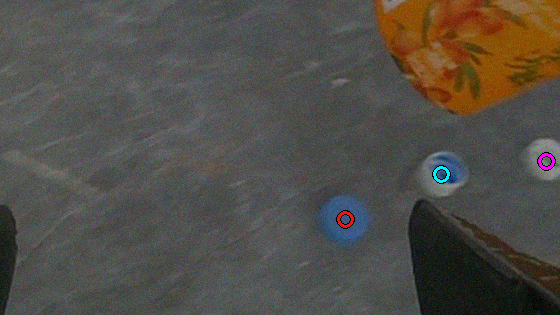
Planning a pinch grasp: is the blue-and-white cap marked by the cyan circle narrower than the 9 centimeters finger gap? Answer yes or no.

yes

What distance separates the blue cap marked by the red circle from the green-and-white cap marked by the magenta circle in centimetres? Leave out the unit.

18.9

